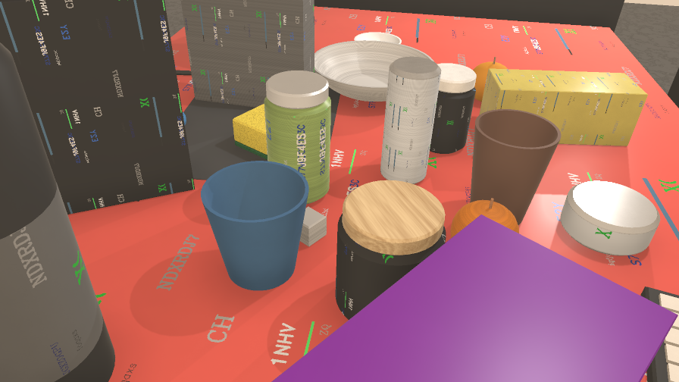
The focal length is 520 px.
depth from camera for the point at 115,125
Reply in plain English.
Seen from the camera, the point at 115,125 lies at a depth of 0.498 m.

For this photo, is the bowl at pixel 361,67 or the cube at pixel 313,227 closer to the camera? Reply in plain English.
Looking at the bowl at pixel 361,67 and the cube at pixel 313,227, what sits nearer the lens is the cube.

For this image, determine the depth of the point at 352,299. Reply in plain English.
The distance from the camera to the point at 352,299 comes out to 0.404 m.

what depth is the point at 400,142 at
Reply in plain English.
The point at 400,142 has a depth from the camera of 0.556 m.

